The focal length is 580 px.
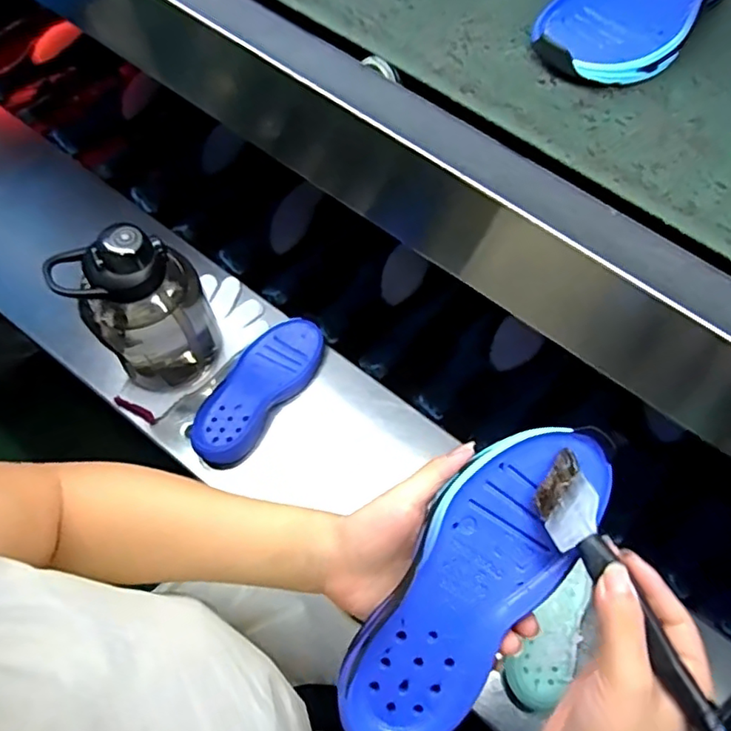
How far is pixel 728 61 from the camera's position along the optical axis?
42.5 centimetres

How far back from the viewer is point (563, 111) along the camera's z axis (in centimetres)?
40.1

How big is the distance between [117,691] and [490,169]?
1.104 ft

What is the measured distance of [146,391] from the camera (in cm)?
74.9

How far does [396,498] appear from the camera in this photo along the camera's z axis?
1.126ft

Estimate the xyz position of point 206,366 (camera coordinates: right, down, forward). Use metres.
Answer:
(-0.201, 0.003, 0.748)

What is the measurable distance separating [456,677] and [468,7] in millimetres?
474

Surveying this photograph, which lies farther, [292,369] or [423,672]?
[292,369]

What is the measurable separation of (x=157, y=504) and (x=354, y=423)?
1.315 feet

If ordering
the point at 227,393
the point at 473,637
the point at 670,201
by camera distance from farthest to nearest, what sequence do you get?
1. the point at 227,393
2. the point at 670,201
3. the point at 473,637

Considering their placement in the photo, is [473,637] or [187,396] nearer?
[473,637]

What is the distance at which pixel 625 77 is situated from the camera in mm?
406

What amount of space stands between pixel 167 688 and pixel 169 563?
0.113m

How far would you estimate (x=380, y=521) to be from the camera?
0.340 metres

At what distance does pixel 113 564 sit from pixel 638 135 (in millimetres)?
438

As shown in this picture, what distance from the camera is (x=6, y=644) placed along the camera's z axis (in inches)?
7.94

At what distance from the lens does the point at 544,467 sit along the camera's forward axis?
34.0 centimetres

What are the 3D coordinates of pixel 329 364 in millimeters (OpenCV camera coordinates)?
(-47, 0, 782)

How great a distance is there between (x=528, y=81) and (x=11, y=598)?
42.9cm

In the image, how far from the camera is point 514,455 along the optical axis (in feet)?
1.125

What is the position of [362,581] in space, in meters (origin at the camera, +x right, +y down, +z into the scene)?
(-0.001, 0.131, 0.341)

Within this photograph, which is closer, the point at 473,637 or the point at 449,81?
the point at 473,637

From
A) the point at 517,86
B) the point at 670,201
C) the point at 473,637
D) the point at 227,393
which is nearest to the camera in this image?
the point at 473,637
